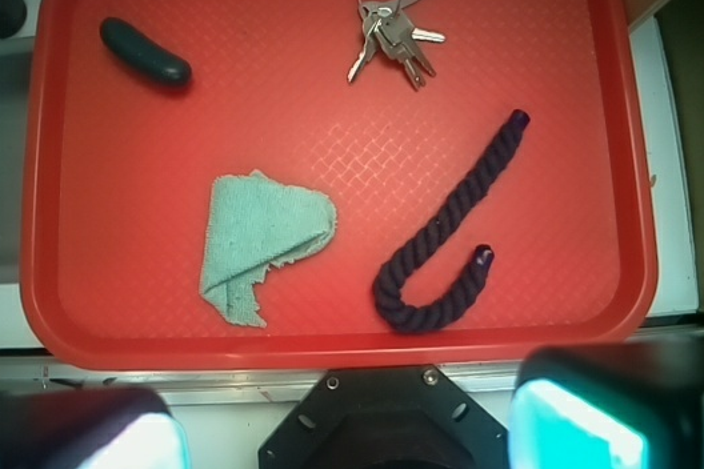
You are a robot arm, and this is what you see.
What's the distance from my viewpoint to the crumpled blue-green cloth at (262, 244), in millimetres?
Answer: 272 millimetres.
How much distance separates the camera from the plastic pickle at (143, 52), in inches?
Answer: 10.8 inches.
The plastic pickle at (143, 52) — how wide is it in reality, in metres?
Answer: 0.021 metres.
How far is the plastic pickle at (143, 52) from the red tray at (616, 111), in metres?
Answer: 0.316 metres.
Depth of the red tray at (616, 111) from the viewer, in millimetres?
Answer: 292 millimetres.
